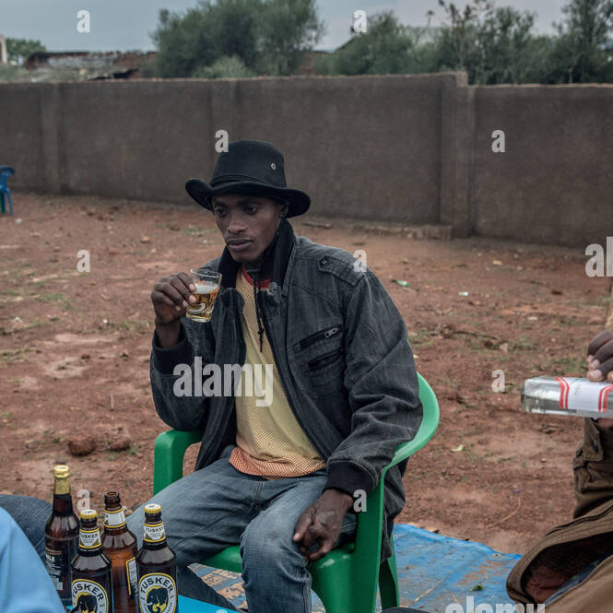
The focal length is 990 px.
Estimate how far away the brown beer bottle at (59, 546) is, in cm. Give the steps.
Opposite edges: (65, 465), (61, 601)
True size ≈ 35.4 cm
Size in pixels = sqrt((65 - 61)^2 + (601 - 465)^2) = 136 px
Depth = focal length * true size / size in pixels = 990 * 35.4 / 136 = 257.7 cm
